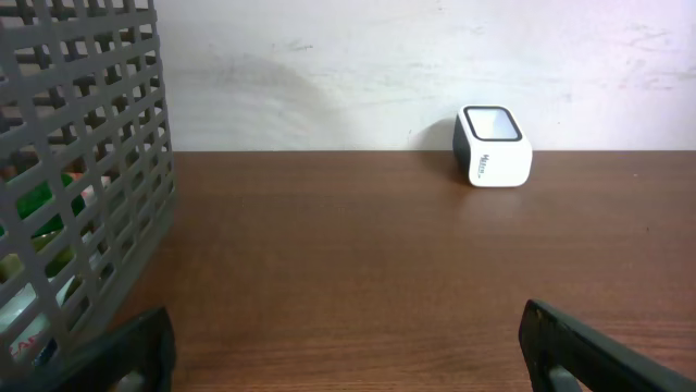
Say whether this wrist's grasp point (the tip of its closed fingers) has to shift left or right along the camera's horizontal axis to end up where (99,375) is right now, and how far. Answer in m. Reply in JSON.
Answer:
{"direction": "left", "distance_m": 0.048}

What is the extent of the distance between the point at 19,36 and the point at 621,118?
79.7 cm

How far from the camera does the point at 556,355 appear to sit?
0.08 meters

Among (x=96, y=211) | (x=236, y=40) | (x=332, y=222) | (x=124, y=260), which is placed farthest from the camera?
(x=236, y=40)

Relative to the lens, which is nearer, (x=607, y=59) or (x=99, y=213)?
(x=99, y=213)

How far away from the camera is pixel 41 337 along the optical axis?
0.692 ft

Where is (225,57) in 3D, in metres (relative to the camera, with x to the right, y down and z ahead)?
(-0.195, -0.220, 0.553)

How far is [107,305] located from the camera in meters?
0.29

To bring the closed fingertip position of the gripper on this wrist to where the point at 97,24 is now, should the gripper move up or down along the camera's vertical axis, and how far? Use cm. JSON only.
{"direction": "up", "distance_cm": 15.4}

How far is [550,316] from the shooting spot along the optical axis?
0.08 meters

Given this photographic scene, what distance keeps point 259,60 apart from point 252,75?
0.088 ft

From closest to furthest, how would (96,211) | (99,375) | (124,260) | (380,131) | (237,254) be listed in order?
(99,375)
(96,211)
(124,260)
(237,254)
(380,131)

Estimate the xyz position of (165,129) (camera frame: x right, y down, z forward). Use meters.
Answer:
(-0.195, -0.072, 0.373)

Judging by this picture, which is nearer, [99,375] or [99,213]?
[99,375]

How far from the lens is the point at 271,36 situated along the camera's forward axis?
1.775 ft

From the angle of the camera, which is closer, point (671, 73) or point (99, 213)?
point (99, 213)

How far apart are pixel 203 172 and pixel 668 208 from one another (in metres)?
0.67

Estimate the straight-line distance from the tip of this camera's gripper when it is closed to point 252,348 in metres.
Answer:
0.22

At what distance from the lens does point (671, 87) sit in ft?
1.98

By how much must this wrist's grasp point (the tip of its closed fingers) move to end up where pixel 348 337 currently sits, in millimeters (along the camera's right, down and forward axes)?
(0, 82, 197)

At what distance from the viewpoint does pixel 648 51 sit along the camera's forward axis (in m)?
0.57

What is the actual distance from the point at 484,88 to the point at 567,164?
192 mm

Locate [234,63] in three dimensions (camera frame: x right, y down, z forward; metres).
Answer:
(-0.183, -0.211, 0.558)

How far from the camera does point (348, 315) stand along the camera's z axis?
313 millimetres

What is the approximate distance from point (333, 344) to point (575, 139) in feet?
1.98

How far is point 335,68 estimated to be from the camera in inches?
22.33

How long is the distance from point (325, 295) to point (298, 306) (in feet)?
0.09
